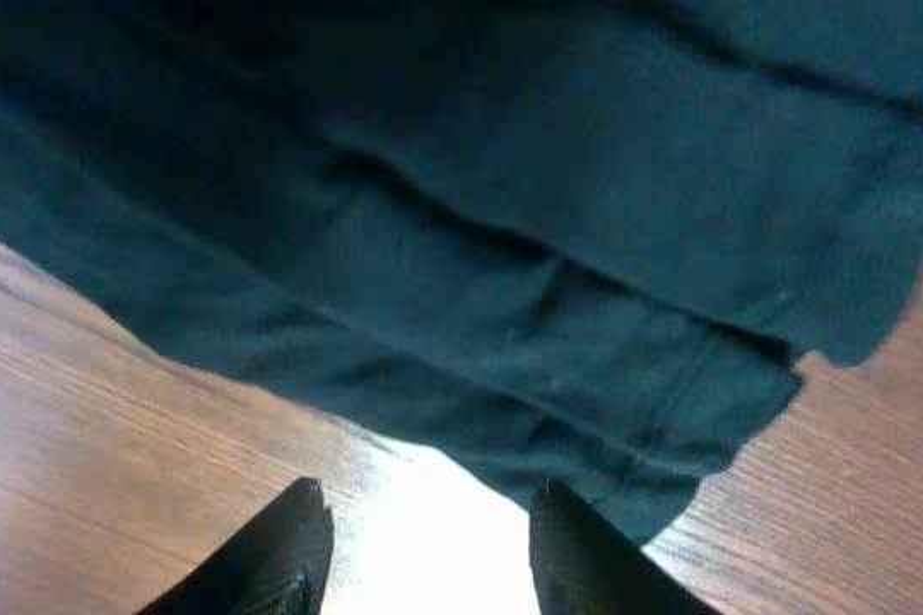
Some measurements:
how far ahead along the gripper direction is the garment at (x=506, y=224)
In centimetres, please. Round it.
5 centimetres
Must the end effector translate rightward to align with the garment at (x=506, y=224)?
yes
